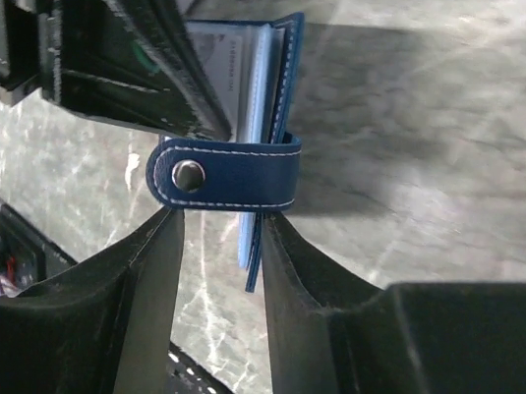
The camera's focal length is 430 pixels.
Considering only straight-line distance, is the wallet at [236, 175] more than 5 cm from the gripper's fingertips?
(1) No
(2) Yes
1
Please determine whether the card holder at [206, 175] is within 6 cm of the gripper's fingertips in straight-line distance.
(1) No
(2) Yes
2
